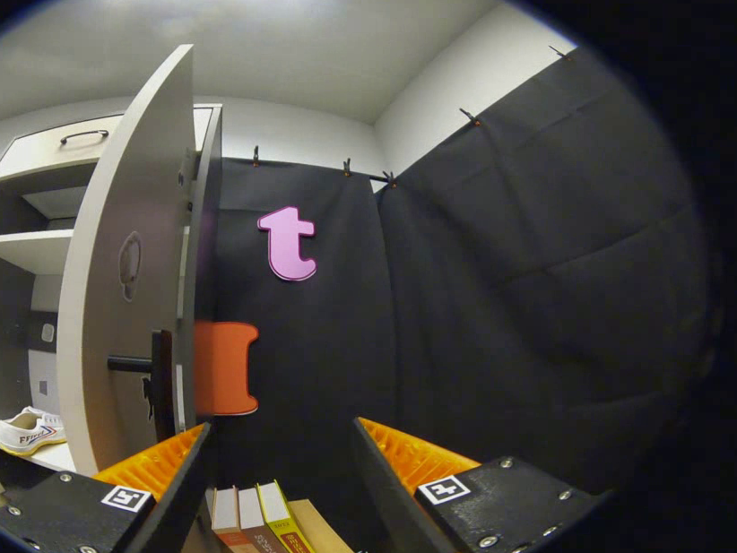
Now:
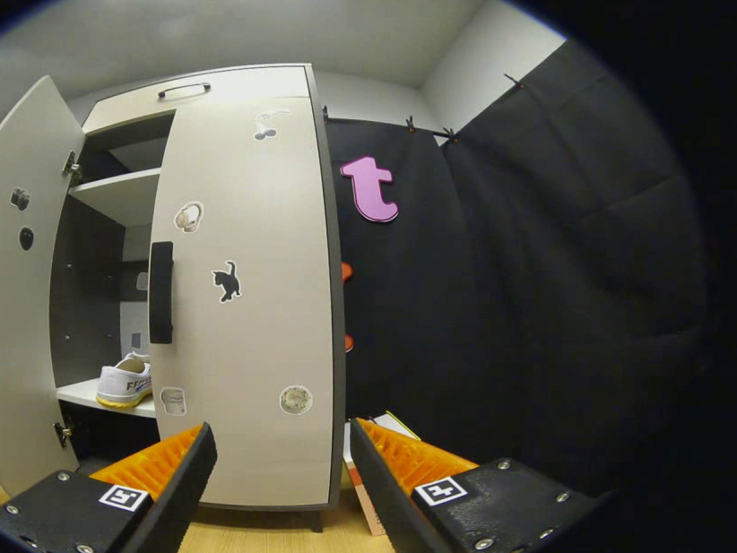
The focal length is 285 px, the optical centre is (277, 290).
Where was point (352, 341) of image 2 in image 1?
[257, 402]
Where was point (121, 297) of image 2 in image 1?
[29, 346]
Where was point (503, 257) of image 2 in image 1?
[429, 319]
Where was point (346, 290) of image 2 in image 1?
[250, 352]
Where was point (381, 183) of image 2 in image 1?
[301, 237]
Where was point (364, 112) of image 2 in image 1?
[301, 153]
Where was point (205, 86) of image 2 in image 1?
[104, 134]
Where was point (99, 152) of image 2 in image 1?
[10, 199]
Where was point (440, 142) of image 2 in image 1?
[377, 188]
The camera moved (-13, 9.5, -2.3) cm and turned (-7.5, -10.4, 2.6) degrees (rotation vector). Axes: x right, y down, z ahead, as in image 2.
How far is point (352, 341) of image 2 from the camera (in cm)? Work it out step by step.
In image 1: (257, 402)
Lens distortion: too large to triangulate
Estimated depth ≈ 80.6 cm
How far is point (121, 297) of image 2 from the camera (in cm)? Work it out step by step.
In image 1: (29, 346)
Lens distortion: too large to triangulate
Estimated depth ≈ 68.1 cm
